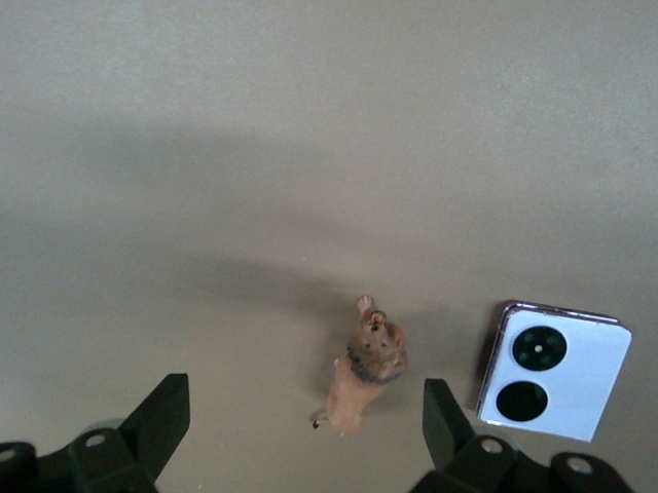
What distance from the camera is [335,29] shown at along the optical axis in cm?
22.4

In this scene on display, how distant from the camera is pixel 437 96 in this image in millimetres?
226

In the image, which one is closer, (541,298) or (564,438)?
(541,298)

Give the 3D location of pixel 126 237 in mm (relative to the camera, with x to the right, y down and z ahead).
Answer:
(-145, -9, 279)

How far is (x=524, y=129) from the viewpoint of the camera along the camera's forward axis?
0.737 ft

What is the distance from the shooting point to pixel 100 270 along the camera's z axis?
0.952 feet

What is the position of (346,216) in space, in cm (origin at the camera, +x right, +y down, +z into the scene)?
(0.9, -2.2, 25.3)

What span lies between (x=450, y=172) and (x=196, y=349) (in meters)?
0.219

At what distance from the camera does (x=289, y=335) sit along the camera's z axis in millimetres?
283

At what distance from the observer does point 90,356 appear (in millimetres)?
314

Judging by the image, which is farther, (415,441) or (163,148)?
(415,441)

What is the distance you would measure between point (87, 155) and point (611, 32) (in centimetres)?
32.0

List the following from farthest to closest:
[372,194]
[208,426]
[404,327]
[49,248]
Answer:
[208,426], [49,248], [404,327], [372,194]

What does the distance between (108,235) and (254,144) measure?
0.420 ft

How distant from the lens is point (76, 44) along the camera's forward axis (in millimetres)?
246

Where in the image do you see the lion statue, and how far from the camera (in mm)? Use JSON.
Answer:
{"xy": [365, 373], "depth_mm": 207}

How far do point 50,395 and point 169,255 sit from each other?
178mm

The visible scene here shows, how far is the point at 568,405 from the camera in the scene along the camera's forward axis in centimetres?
24.9
